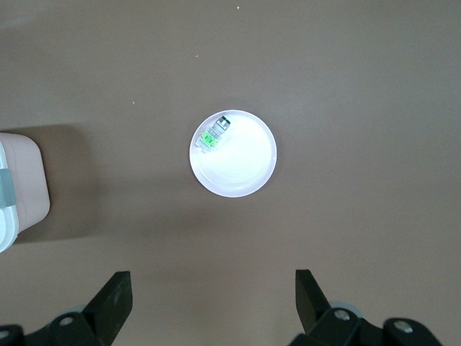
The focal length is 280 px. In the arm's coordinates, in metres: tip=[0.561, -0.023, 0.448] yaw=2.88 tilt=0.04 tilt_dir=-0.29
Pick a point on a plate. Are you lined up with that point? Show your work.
Plate: at (238, 169)
Spot straight below the gripper: (233, 177)
Offset right in the picture ≈ 0.010 m
Offset up in the picture ≈ 0.020 m
Picture right, in the arm's axes = (cos(yaw), sin(yaw)) = (cos(2.88), sin(2.88)) = (-0.966, 0.259)
Picture up, in the arm's axes = (-sin(yaw), cos(yaw)) = (-0.259, -0.966)
Move = offset right × picture right + offset up × picture up = 0.010 × (-0.966, 0.259) + 0.020 × (-0.259, -0.966) = (-0.015, -0.017) m
Target = tip + move = (0.561, -0.023) + (-0.015, -0.017) = (0.546, -0.040) m
Length of the move = √((-0.015)² + (-0.017)²) = 0.023 m
Lined up (within 0.02 m)? 0.023 ≥ 0.02, so no
